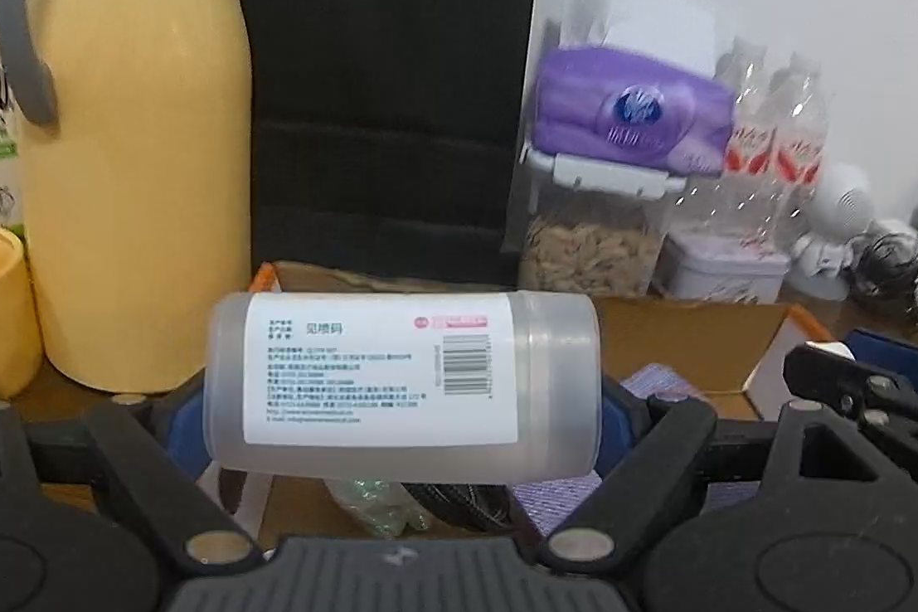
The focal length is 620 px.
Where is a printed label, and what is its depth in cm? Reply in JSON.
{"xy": [334, 369], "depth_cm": 11.1}
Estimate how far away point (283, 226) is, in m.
0.44
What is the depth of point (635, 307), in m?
0.34
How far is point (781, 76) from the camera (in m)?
0.49
